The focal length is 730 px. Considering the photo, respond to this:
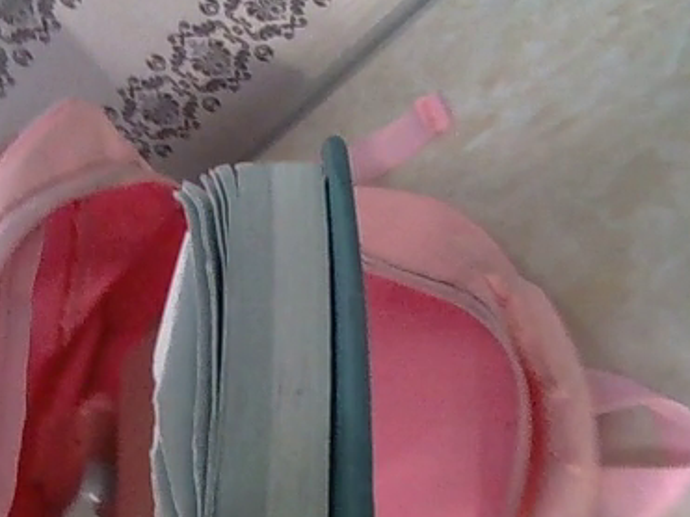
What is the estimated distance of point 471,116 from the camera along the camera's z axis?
46.3 cm

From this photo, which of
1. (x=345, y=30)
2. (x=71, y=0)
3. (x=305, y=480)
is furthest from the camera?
(x=345, y=30)

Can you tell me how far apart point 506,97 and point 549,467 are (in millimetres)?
237

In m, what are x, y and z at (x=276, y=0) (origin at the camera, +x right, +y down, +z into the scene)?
(-0.051, -0.184, 0.543)

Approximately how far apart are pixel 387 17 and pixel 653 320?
32.5 cm

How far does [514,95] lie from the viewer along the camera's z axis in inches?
17.61

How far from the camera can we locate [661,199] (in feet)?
1.183

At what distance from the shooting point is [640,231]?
36.0 centimetres

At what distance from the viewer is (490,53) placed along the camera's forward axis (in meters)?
0.476

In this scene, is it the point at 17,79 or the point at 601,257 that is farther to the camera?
the point at 17,79

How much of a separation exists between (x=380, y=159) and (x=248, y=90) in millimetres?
152

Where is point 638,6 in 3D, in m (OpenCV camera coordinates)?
(0.154, -0.132, 0.418)

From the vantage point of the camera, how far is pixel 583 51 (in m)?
0.430

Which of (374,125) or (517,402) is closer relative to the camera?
(517,402)

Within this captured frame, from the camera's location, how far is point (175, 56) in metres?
0.556

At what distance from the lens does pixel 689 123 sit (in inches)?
14.55

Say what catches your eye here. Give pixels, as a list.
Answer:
- teal-covered book [259, 398]

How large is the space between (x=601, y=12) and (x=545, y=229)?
0.133 meters
